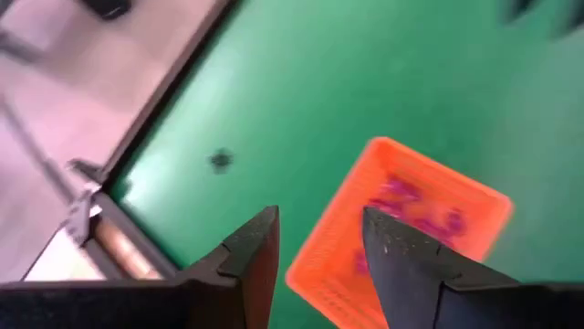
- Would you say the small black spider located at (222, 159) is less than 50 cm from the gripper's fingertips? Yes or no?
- Yes
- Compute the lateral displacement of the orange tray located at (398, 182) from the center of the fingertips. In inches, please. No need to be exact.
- 4 in to the right
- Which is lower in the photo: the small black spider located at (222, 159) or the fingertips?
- The fingertips
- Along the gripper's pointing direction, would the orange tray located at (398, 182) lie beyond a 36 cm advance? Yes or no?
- No
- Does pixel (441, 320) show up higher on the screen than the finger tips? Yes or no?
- No
